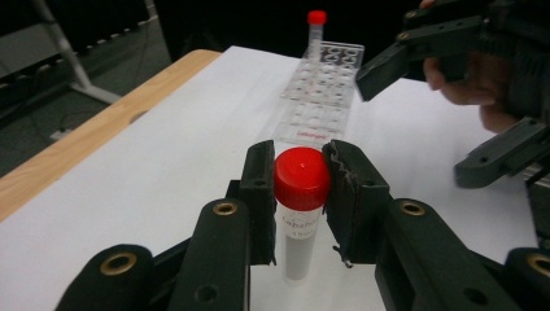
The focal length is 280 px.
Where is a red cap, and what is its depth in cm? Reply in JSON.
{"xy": [302, 178], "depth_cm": 8.4}
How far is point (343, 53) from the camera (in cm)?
40.1
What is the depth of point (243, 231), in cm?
6.3
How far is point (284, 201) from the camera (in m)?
0.09
